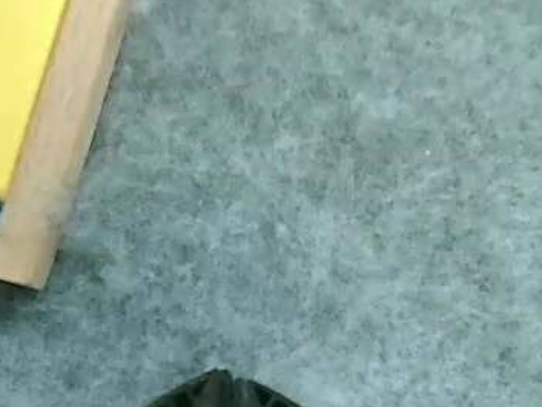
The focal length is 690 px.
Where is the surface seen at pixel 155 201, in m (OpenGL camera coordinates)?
(-0.023, 0.000, -0.139)

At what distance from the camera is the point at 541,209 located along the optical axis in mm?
142

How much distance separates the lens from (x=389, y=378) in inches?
5.26

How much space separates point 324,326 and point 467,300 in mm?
29

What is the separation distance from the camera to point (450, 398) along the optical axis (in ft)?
0.437

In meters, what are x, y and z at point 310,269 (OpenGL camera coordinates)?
(0.008, -0.013, -0.138)

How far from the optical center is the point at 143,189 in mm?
140

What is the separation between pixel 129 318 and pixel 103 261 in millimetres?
12

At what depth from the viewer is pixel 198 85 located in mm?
145

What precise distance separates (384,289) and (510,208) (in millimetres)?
31

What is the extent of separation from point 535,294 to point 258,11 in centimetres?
8.1

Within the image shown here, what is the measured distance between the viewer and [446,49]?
0.489 feet

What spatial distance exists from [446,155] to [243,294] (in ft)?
0.166

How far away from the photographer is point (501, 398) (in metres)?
0.134

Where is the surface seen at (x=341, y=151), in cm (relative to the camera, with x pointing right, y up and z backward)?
(1.5, 1.1, -14.3)

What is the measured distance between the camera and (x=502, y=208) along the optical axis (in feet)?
0.466

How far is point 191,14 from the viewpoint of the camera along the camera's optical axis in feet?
0.487
